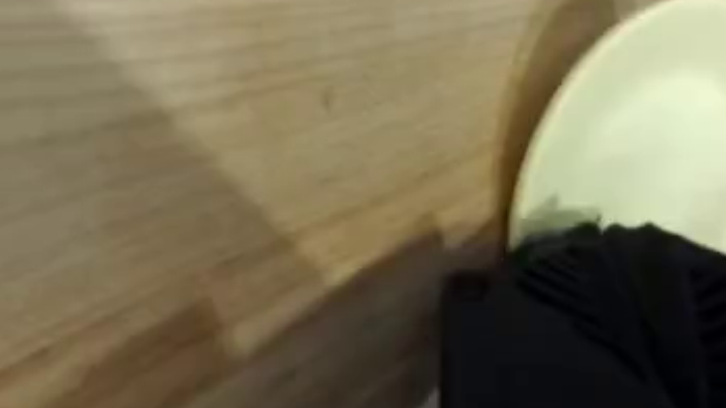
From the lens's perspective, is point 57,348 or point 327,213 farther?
point 327,213

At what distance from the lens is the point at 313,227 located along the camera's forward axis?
137 millimetres

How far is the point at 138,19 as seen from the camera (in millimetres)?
105

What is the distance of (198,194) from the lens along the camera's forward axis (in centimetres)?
11.7

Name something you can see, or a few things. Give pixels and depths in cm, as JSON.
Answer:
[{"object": "cream plate", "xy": [660, 115], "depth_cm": 19.8}]

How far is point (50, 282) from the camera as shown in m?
0.102

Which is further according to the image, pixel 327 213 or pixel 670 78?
pixel 670 78

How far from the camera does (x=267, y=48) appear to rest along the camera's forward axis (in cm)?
12.3

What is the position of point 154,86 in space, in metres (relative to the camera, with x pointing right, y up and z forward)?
(-0.029, 0.017, 0.109)

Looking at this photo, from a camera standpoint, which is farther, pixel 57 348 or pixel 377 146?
pixel 377 146

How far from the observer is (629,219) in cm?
20.2

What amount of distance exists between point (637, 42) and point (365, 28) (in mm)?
84

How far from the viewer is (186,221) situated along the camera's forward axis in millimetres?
116

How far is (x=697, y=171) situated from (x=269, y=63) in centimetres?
13.8

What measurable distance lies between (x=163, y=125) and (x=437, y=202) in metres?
0.071

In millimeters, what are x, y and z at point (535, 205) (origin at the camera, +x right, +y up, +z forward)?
(44, 0, 190)

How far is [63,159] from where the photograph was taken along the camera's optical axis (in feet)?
0.331
